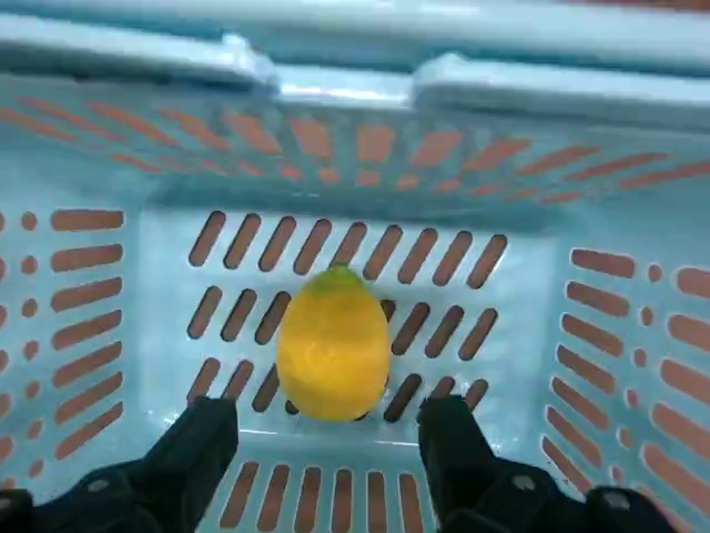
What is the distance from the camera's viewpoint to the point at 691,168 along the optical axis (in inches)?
5.26

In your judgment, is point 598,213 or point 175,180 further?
point 175,180

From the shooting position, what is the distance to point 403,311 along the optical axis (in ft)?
0.89

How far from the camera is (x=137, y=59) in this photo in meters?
0.09

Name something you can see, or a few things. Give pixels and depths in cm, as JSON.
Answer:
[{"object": "blue basket", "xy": [133, 190], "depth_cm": 24.6}, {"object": "yellow fruit", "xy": [333, 353], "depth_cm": 22.1}]

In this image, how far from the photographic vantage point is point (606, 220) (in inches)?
8.42

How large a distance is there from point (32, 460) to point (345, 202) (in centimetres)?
20.3

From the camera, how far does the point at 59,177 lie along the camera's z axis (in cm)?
18.9

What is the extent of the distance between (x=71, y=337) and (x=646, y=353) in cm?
27.2

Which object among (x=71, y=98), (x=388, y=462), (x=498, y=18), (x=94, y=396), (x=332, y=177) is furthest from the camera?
(x=388, y=462)

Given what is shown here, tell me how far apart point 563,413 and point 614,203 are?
0.401ft

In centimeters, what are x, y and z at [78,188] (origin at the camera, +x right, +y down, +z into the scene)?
(-13.4, -4.0, 20.4)

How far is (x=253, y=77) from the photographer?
0.298 ft

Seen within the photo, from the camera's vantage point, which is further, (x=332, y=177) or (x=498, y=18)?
(x=332, y=177)

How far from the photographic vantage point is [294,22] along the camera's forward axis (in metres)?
0.08

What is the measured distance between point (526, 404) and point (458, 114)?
0.757 ft

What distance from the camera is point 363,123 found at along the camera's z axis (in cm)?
11.3

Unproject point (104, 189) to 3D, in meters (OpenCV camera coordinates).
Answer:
(-0.133, -0.043, 0.223)
